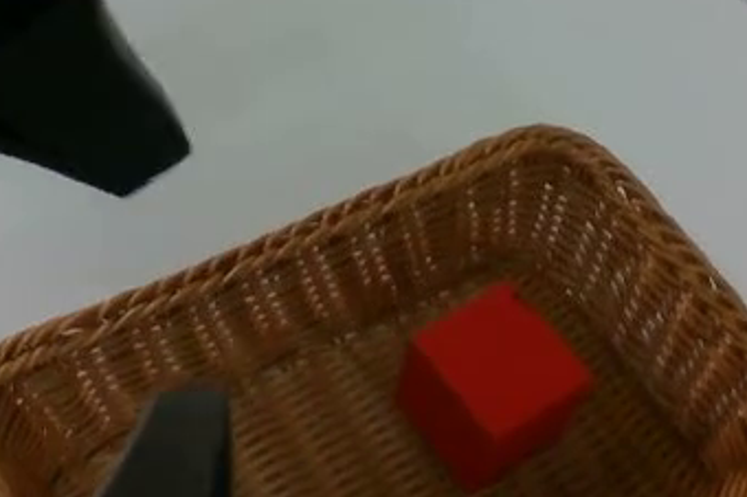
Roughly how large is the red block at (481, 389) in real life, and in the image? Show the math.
True size ≈ 6.6 cm
Edge pixels: (423, 434), (556, 333)
Size in pixels = √((556 - 423)² + (434 - 333)²) = 167 px
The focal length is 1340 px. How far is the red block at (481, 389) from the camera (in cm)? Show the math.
Depth = focal length · true size / size in pixels = 1340 · 6.6 / 167 = 53.0 cm
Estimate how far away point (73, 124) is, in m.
0.263
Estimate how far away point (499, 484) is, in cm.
51.7
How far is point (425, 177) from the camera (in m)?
0.541
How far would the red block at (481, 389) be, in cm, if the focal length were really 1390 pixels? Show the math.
Depth = focal length · true size / size in pixels = 1390 · 6.6 / 167 = 54.9 cm
